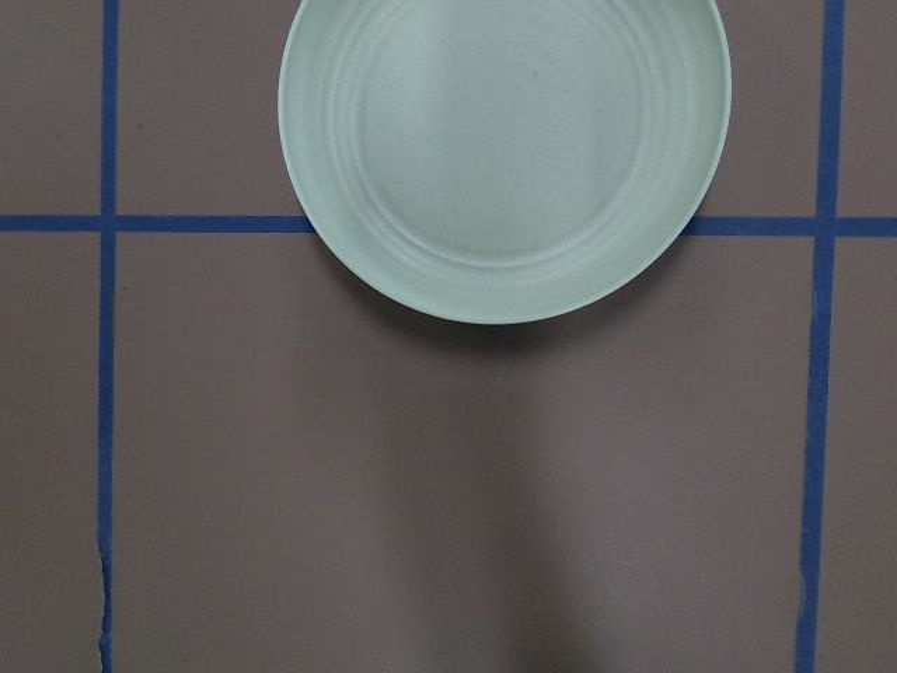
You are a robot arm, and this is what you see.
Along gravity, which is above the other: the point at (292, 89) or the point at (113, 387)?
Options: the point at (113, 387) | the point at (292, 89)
the point at (292, 89)
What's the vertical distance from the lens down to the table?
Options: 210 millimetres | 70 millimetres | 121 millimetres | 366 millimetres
366 millimetres
